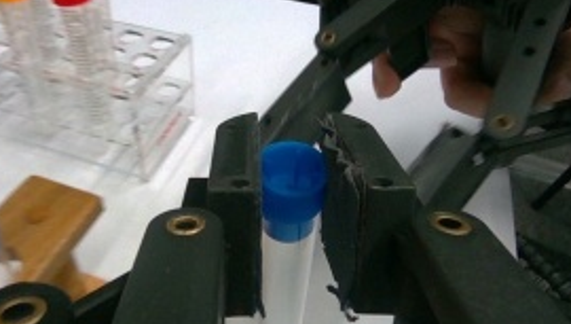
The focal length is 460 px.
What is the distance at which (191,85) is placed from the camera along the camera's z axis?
1.111 feet

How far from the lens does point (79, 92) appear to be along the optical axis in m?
0.28

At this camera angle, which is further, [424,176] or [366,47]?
[366,47]

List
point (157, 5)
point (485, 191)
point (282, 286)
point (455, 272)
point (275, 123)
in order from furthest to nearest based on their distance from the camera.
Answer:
point (157, 5)
point (485, 191)
point (275, 123)
point (282, 286)
point (455, 272)

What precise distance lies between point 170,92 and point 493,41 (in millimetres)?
223

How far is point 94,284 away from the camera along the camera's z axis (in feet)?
0.75

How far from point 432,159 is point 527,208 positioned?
123.6cm

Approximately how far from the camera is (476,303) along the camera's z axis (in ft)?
0.18

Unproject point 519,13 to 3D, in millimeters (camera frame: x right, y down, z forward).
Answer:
(78, -50, 157)

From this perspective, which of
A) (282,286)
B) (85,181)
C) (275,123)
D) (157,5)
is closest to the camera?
(282,286)

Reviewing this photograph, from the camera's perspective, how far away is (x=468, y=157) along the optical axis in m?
0.13

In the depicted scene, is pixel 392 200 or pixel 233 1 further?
pixel 233 1

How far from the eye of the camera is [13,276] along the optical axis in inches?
6.06

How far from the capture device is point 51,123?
31.2 centimetres

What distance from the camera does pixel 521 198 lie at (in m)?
1.24

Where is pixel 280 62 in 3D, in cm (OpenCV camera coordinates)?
(-0.6, -9.4, 43.0)

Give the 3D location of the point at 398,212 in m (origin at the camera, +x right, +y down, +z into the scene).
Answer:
(0.017, 0.008, 0.074)

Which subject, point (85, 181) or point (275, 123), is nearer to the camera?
point (275, 123)

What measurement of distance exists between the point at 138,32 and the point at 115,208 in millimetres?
124

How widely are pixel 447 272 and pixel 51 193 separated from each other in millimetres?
167

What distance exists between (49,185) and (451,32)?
180 mm

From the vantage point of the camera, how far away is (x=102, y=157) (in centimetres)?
31.4

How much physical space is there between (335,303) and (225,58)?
0.846 ft
